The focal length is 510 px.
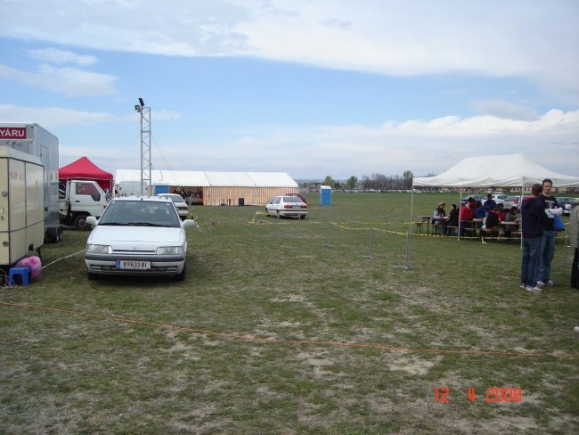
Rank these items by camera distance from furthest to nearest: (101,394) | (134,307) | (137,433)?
1. (134,307)
2. (101,394)
3. (137,433)

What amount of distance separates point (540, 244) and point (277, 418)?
270 inches

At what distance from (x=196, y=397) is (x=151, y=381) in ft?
1.88

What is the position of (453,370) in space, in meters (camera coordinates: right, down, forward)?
(1.66, 1.54, 5.10)

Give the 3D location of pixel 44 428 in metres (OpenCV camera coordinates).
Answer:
(-1.80, 1.55, 3.73)

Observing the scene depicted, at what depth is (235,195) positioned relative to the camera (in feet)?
168

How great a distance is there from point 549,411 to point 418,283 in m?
5.56

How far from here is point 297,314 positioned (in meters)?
7.28

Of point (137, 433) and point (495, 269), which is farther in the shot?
point (495, 269)

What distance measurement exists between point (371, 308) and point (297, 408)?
12.1 feet

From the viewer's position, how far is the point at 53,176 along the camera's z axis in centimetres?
1501

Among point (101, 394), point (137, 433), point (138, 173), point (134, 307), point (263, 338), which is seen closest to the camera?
point (137, 433)

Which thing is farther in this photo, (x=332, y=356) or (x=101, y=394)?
(x=332, y=356)

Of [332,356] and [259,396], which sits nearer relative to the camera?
[259,396]

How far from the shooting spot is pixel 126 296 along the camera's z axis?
8172mm

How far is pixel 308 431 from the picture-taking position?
374 cm

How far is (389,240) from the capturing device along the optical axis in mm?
17391

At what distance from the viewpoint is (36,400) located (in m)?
4.20

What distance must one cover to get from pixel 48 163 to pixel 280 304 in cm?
973

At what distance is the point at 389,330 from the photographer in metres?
6.54

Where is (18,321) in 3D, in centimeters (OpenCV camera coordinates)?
(-351, 134, 655)

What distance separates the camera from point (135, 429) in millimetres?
3740

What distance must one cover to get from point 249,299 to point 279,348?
2517 millimetres
